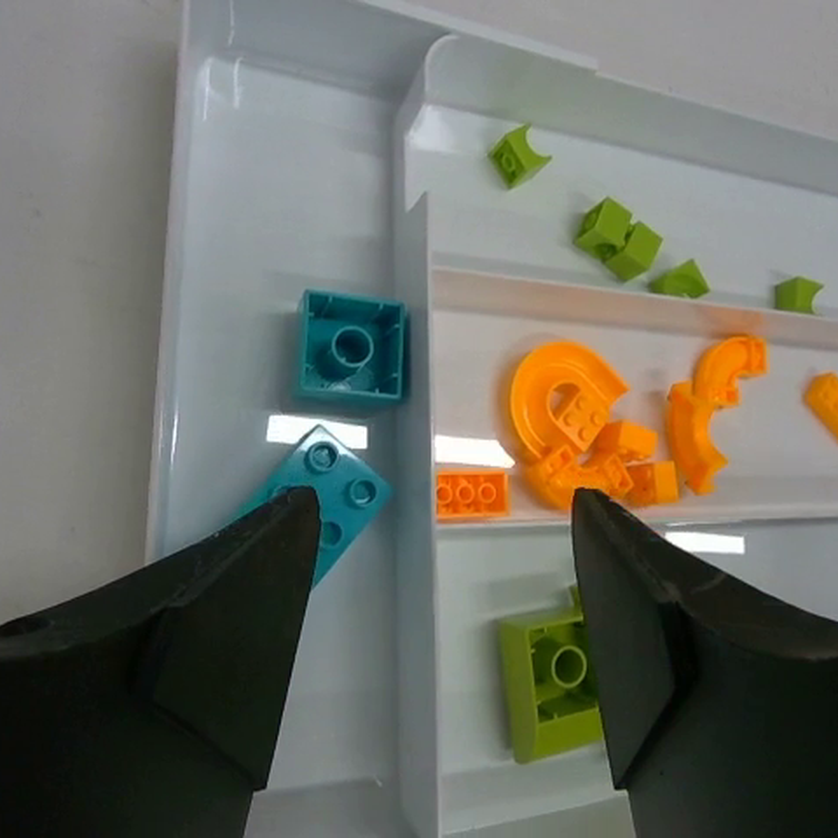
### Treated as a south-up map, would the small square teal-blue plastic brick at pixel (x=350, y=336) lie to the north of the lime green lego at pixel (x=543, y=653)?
no

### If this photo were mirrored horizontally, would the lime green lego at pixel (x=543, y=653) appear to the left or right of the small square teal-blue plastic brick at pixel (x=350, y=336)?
left

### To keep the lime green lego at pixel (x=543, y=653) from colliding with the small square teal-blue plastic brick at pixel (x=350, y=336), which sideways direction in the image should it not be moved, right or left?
left

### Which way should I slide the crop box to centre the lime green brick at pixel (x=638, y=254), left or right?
right

